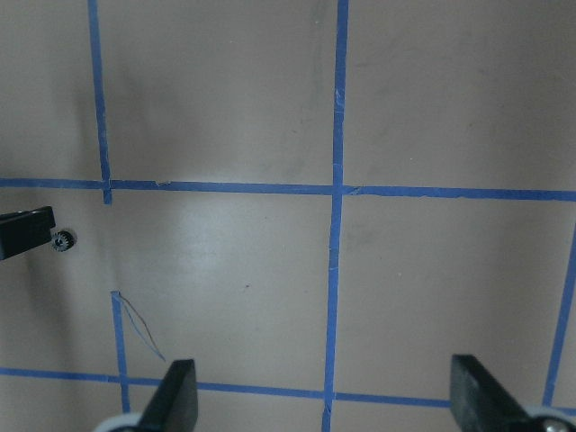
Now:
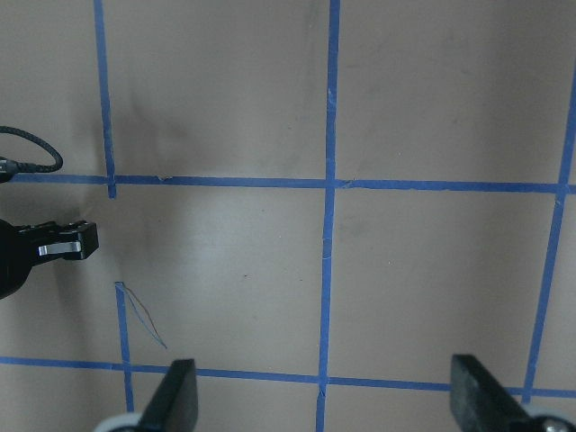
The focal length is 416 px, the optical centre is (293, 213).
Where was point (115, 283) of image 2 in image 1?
[111, 293]
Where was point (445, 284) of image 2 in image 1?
[458, 297]
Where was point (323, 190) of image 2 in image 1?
[330, 197]
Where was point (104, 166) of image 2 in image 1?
[99, 170]
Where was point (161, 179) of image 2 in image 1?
[159, 184]
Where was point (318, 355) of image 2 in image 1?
[323, 369]
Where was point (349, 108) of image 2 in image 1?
[358, 110]
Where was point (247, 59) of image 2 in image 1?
[250, 58]
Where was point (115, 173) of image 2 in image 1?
[111, 177]
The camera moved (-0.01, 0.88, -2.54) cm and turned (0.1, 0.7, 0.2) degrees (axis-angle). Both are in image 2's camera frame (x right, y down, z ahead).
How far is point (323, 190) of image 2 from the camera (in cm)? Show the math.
Match in image 1: (330, 197)
Lens distortion: small
Corrected for the turn = (330, 197) rotated by (-0.1, -0.7, -0.2) degrees = (325, 198)
Parallax in y = 198 - 190 = 8 px, too small to triangulate
Depth: about 45.2 cm
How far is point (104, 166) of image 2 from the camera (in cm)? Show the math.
Match in image 1: (99, 170)
Lens distortion: small
Corrected for the turn = (99, 170) rotated by (-0.1, -0.7, -0.2) degrees = (93, 171)
Parallax in x = 93 - 104 = -11 px
Pixels from centre = 93 - 293 = -200 px
Depth = (focal length * move right - pixels from centre * move ahead) / parallax = (416 * (-0.01) - (-200) * (-2.54)) / (-11) = (-4.16 - 508) / (-11) = -512.16 / (-11) = 46.6 cm
